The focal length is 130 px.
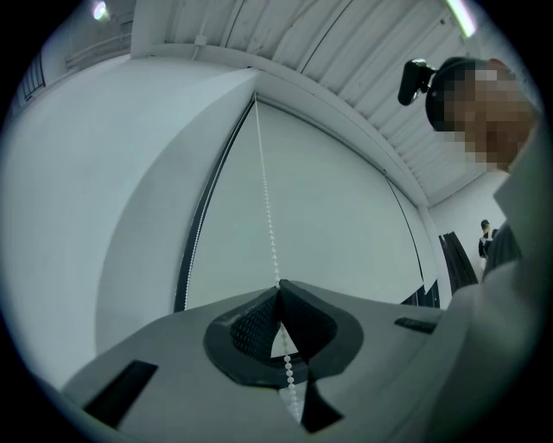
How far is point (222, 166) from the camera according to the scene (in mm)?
381

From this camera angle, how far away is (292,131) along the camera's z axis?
708 mm

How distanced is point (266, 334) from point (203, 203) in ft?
1.047

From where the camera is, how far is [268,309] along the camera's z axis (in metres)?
0.081

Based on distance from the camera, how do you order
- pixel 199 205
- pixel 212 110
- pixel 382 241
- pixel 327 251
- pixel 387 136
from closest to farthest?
pixel 212 110 → pixel 199 205 → pixel 327 251 → pixel 382 241 → pixel 387 136

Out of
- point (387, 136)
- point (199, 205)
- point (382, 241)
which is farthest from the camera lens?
point (387, 136)

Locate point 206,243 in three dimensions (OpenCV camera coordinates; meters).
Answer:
(-0.158, 0.052, 0.269)

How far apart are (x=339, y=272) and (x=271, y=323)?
1.242 feet

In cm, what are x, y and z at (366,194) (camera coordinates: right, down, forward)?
(60.1, -17.3, 76.2)

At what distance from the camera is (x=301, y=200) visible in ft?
1.497

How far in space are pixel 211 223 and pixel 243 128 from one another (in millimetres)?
487

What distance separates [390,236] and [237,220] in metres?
0.921

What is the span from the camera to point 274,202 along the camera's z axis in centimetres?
39.8

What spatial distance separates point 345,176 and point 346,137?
63.8 centimetres

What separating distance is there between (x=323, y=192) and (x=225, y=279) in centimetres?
48.9

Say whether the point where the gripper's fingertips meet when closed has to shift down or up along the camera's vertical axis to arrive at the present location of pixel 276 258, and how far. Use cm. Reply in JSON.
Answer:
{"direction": "down", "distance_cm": 4.3}

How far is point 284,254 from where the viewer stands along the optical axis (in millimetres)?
336

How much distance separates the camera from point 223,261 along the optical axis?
0.267m

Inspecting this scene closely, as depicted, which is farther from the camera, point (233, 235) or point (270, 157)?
point (270, 157)

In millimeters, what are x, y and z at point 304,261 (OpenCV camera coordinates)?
(78, 116, 350)

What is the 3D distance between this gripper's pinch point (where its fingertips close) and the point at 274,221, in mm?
262

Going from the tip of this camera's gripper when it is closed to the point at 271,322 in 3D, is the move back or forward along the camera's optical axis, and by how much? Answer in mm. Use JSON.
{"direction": "back", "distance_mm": 27}

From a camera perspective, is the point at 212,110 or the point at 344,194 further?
the point at 344,194

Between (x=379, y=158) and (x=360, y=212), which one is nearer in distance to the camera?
(x=360, y=212)

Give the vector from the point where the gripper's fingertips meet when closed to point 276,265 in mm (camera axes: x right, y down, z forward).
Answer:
(-8, 55, 194)

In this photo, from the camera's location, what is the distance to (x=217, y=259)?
0.265 m

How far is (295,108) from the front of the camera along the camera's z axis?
828mm
